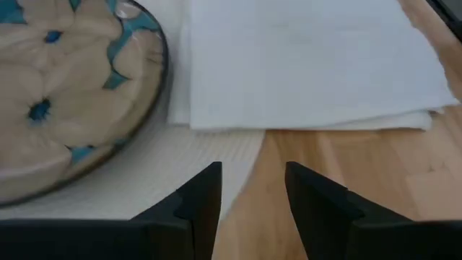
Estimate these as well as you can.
Operator: Compared with the jaws, is the plate at pixel (65, 94) on the left or the right? Tell me briefly.
Robot: My answer: left.
Operator: Approach-axis distance from fingertips to the plate at pixel (65, 94), please. Tell me briefly.
Robot: Estimated 3.6in.
